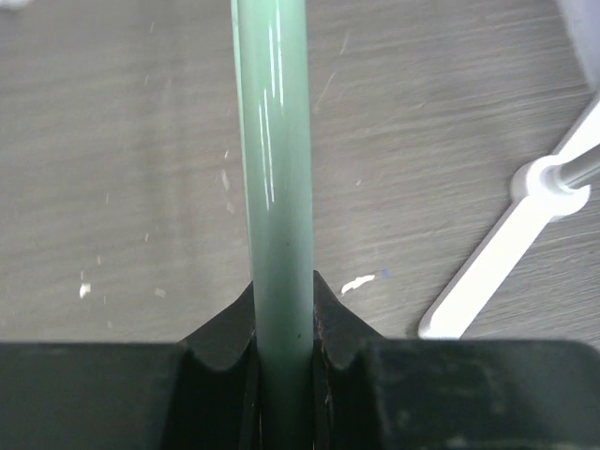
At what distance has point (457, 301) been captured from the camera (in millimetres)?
340

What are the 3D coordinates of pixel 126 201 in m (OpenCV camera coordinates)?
(-0.156, -0.021, 0.362)

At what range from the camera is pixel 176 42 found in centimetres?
39.8

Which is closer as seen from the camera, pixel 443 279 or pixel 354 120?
pixel 443 279

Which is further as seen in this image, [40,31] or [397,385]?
[40,31]

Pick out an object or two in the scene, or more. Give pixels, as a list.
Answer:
- thin pale green plastic hanger (274, 141)

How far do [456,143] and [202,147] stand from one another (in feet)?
0.79

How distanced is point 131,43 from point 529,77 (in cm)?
39.9

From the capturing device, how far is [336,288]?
14.03 inches

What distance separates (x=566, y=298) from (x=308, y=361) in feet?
1.22

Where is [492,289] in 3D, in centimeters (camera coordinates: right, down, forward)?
(16.4, 5.5, 34.4)

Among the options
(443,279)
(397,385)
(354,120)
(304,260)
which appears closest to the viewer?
(397,385)

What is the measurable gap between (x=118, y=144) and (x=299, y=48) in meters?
0.34

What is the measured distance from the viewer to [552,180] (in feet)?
1.14

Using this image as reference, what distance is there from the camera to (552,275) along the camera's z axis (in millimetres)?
370

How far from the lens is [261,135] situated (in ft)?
0.25

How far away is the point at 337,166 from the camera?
1.248 ft

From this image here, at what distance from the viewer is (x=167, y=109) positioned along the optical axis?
38.3 cm
